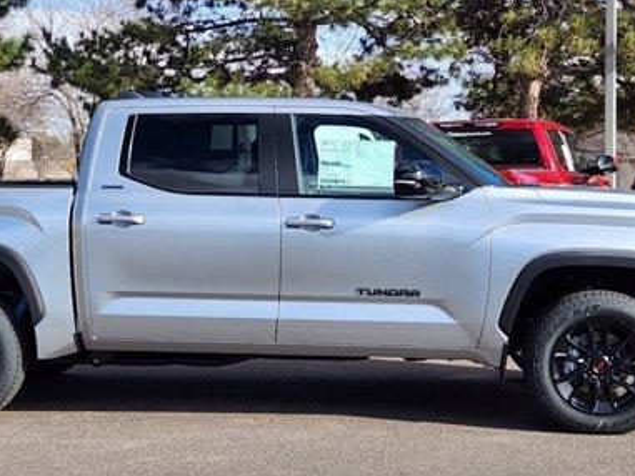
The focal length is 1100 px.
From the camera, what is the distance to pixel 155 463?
5.72 metres

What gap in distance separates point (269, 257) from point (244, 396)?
5.14ft

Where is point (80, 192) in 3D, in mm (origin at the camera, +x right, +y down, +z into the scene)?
(-1393, -270, 6387)

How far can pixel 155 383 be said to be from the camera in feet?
26.1

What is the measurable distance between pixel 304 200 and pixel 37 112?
51550 millimetres

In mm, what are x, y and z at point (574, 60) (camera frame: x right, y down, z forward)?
(5661, -3926, 24562)

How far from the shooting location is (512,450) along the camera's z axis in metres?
6.05

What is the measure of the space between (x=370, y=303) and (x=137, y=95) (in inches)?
78.1

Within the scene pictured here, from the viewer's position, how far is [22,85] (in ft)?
176

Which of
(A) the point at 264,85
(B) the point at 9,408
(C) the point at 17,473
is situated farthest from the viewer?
(A) the point at 264,85

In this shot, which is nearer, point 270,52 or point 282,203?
point 282,203

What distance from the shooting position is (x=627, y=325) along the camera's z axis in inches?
247

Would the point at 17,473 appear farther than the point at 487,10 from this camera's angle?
No

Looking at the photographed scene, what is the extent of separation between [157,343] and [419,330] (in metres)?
1.52

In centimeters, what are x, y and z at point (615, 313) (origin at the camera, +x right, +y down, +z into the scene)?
(166, 42, 625)

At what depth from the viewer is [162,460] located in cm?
579

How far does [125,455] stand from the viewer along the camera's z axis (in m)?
5.89

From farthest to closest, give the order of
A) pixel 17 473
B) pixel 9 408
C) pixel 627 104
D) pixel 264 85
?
1. pixel 627 104
2. pixel 264 85
3. pixel 9 408
4. pixel 17 473

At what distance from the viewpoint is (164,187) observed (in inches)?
251

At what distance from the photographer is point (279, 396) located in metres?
7.45

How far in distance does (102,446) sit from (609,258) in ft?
9.86

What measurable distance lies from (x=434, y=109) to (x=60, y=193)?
38.7 metres

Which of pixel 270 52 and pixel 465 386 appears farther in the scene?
pixel 270 52
